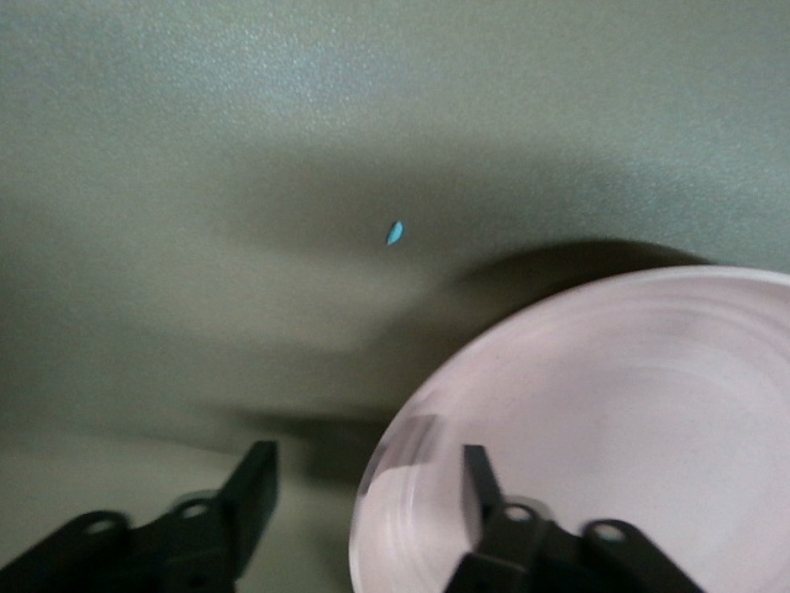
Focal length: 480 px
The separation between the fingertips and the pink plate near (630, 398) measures 9.6 cm.
